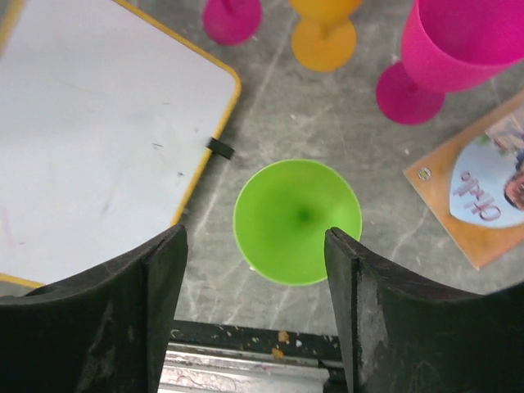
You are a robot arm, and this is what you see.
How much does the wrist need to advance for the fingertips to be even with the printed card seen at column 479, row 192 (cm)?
Approximately 13.5 cm.
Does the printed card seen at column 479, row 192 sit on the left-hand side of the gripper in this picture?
Nope.
